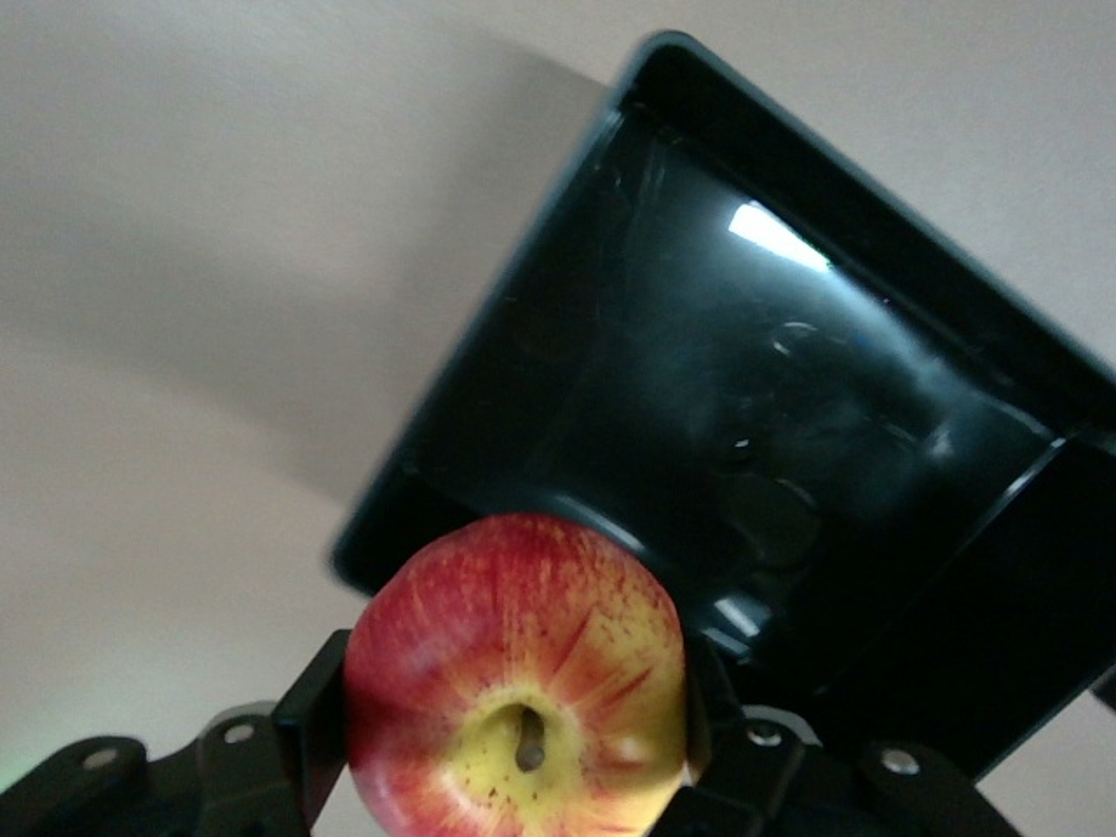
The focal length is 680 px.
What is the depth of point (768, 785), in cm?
9.7
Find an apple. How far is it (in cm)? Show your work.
Pixel: (515, 682)
Edges: (346, 675), (684, 675)
Size in pixels = 684 - 346 = 338 px
Actual size ≈ 6.7 cm
Depth = focal length · actual size / size in pixels = 680 · 6.7 / 338 = 13.5 cm
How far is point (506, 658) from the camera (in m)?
0.124
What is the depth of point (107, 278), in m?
0.336
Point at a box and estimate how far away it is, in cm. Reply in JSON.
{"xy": [785, 438], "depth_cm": 36.8}
